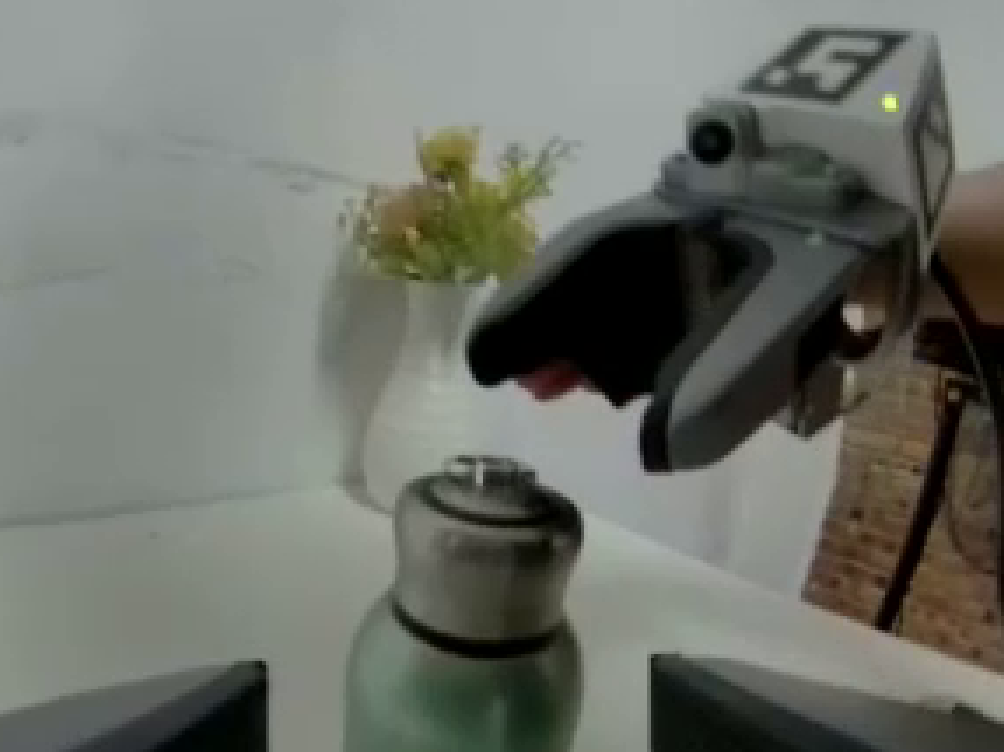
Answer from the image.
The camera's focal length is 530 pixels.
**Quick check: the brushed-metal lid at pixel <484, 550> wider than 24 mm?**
Yes.

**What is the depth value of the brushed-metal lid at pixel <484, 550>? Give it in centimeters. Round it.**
About 12 cm.

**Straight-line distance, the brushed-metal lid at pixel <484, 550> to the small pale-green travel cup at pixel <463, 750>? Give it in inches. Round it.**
About 2 in.

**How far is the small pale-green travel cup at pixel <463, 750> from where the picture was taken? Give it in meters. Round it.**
About 0.12 m.

